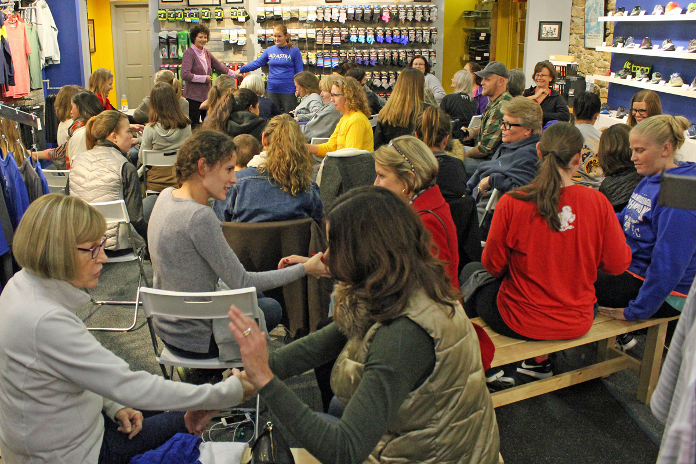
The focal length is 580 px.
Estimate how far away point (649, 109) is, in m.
4.320
